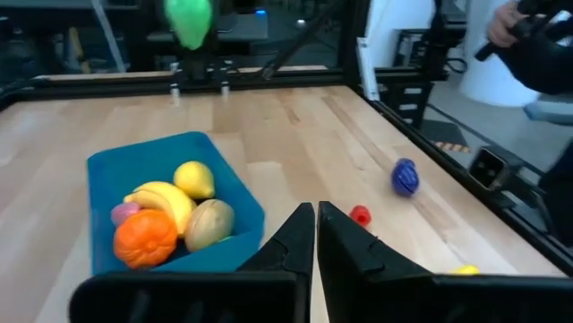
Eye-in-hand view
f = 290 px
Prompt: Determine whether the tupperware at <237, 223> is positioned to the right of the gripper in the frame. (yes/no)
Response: No.

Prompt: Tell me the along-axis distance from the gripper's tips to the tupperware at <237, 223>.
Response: 15.4 centimeters.

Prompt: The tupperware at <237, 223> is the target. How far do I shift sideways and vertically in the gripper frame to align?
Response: Left 6.2 centimeters, down 9.8 centimeters.

